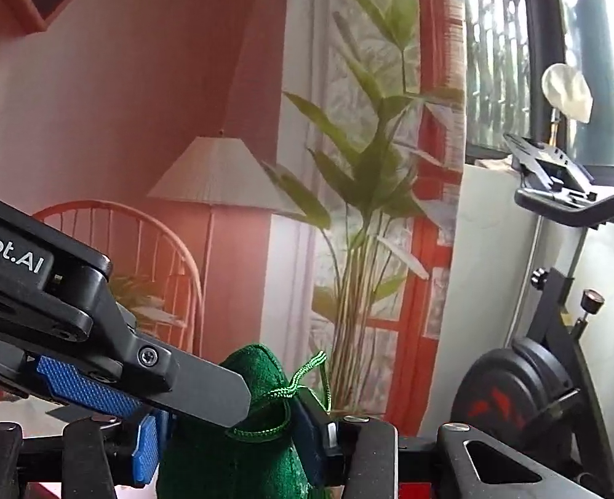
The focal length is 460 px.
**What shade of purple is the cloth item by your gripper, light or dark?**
Green

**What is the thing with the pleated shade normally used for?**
It is a lamp, used to light up a room.

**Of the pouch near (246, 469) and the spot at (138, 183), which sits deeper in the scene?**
The spot at (138, 183)

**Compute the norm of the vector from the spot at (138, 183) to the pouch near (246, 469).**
Roughly 0.721 m

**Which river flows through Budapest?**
The Danube

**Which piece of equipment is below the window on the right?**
An exercise bike

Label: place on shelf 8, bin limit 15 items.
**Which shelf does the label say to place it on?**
The label says to place it on shelf 8.

